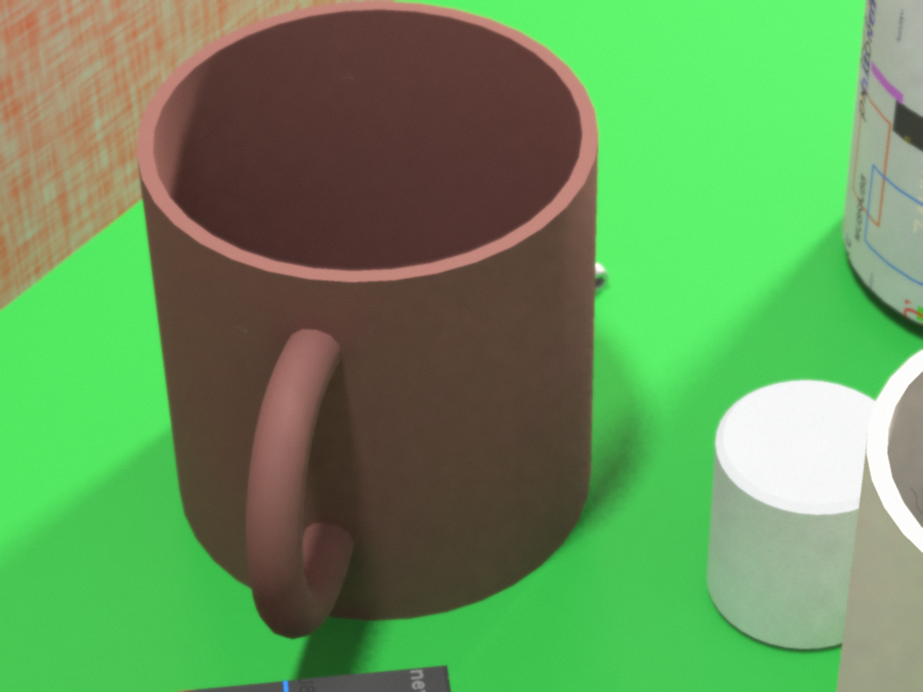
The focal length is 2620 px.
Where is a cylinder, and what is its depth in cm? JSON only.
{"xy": [788, 511], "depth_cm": 48.2}
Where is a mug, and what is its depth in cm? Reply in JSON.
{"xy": [379, 354], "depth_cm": 46.8}
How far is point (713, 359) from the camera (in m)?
0.569
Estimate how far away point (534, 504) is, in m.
0.511
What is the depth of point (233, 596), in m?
0.520
